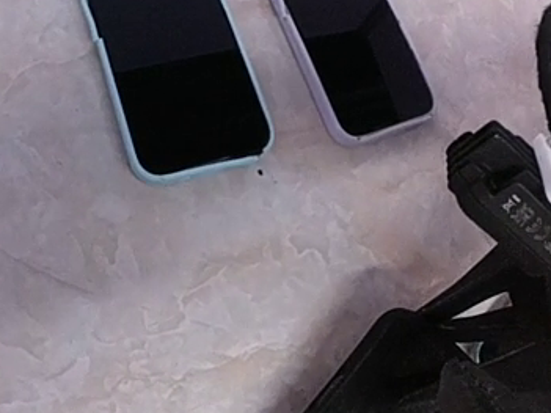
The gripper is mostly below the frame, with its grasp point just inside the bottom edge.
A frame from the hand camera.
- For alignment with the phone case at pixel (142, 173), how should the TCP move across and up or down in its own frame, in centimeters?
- Left 2.7 cm / down 4.8 cm
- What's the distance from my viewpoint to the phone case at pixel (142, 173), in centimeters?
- 26.6 cm
